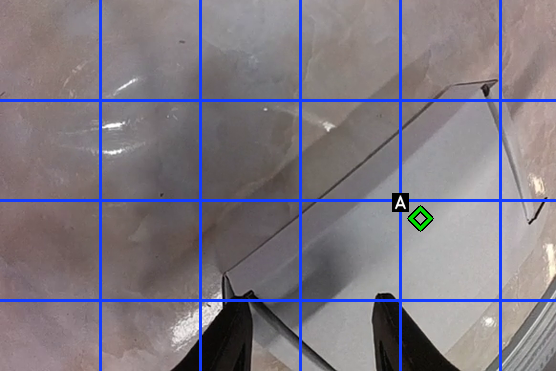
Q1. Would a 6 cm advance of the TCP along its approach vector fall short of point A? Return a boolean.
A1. False

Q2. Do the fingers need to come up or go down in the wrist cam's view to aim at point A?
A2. The gripper should go up.

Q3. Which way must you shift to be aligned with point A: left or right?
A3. right

